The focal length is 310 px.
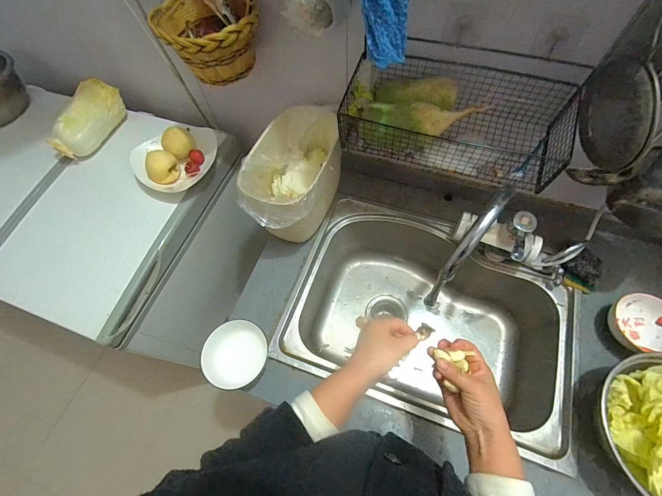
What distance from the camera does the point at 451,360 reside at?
42.0cm

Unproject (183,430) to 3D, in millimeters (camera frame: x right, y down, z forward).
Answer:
(-584, 725, 1243)

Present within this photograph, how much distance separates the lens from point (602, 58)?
1.471 ft

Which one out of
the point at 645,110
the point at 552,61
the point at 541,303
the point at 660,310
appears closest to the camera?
the point at 645,110

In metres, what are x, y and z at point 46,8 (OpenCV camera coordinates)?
(-0.914, -0.770, 1.008)

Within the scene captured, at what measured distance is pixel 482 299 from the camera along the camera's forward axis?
839 millimetres

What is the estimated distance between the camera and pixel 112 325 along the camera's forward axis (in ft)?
2.044

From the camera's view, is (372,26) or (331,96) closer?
(372,26)

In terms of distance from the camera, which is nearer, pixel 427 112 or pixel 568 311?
pixel 427 112

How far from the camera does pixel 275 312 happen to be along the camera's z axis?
686 millimetres

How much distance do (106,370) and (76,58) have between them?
1.201m

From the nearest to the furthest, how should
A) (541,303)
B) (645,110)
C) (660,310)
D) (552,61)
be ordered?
(645,110) < (552,61) < (660,310) < (541,303)

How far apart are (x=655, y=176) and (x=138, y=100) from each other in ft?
3.737

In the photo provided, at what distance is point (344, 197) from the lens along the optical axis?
79.4 cm

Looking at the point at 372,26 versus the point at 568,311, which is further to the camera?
the point at 568,311

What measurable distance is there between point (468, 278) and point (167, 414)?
4.034ft

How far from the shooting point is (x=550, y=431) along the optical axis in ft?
1.824

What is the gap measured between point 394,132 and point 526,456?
59.5 centimetres

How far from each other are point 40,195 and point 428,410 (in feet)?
3.258

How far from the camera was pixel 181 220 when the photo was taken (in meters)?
0.718

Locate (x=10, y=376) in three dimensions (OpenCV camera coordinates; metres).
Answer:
(-1.275, 0.512, 1.251)

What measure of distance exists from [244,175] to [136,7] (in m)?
0.391

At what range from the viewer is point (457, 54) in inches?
20.15
